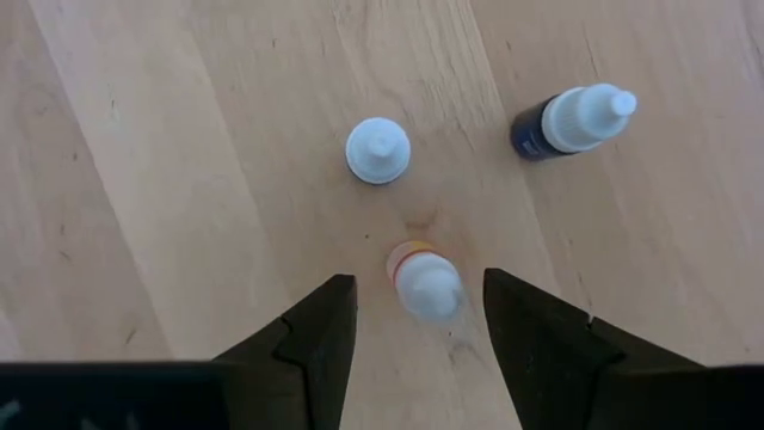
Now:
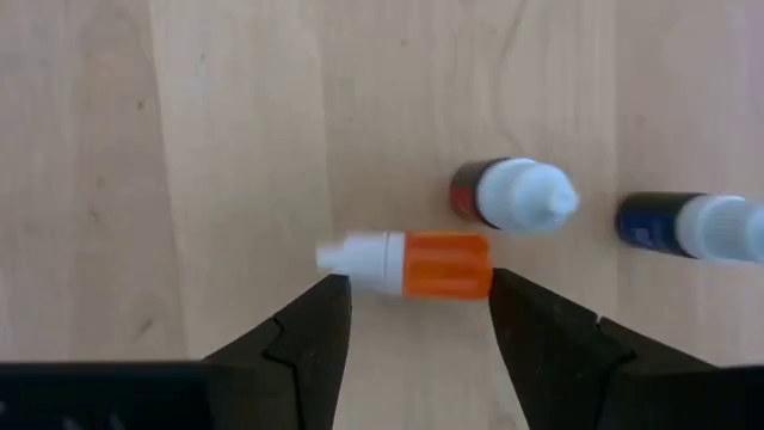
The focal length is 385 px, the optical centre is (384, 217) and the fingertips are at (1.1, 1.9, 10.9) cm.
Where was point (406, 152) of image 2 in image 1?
[303, 134]
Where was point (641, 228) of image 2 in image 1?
[526, 142]
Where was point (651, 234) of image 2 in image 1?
[532, 145]
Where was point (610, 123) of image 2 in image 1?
[481, 54]
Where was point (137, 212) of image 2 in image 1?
[98, 245]
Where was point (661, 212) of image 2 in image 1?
[532, 122]
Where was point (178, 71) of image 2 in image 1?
[96, 119]
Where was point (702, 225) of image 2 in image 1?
[555, 123]
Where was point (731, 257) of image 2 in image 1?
[588, 143]
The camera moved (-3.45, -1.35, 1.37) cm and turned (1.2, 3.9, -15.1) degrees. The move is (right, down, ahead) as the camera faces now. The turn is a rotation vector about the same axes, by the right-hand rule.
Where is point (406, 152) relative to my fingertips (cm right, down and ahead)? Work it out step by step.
Match in image 1: (303, 134)
Lens distortion: small
Without the rotation = (303, 134) rotated by (-1.2, -3.9, 15.1) degrees = (300, 119)
Parallax in x = 300 - 406 = -106 px
Pixels from centre = 300 - 384 = -84 px
Depth = (focal length * move right - pixels from centre * move ahead) / parallax = (385 * (-3.45) - (-84) * 1.37) / (-106) = (-1328.25 - (-115.08)) / (-106) = -1213.17 / (-106) = 11.4 cm
Right of the camera = (x - centre x) * depth / focal length = (406 - 384) * 11.4 / 385 = 0.7 cm
Down from the camera = (y - centre y) * depth / focal length = (152 - 217) * 11.4 / 385 = -1.9 cm
Offset = (right, down, depth) - fingertips = (0.7, -1.9, 11.4) - (1.1, 1.9, 10.9) = (-0.4, -3.8, 0.5) cm
Is that point where the fingertips would close? no
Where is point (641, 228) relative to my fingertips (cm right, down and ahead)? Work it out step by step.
Match in image 1: (526, 142)
Lens distortion: small
Without the rotation = (526, 142) rotated by (-1.2, -3.9, 15.1) degrees = (510, 187)
Parallax in x = 510 - 641 = -131 px
Pixels from centre = 510 - 384 = 126 px
Depth = (focal length * move right - pixels from centre * move ahead) / parallax = (385 * (-3.45) - 126 * 1.37) / (-131) = (-1328.25 - 172.62) / (-131) = -1500.87 / (-131) = 11.5 cm
Right of the camera = (x - centre x) * depth / focal length = (641 - 384) * 11.5 / 385 = 7.7 cm
Down from the camera = (y - centre y) * depth / focal length = (228 - 217) * 11.5 / 385 = 0.3 cm
Offset = (right, down, depth) - fingertips = (7.7, 0.3, 11.5) - (1.1, 1.9, 10.9) = (6.6, -1.6, 0.6) cm
Is that point where the fingertips would close? no
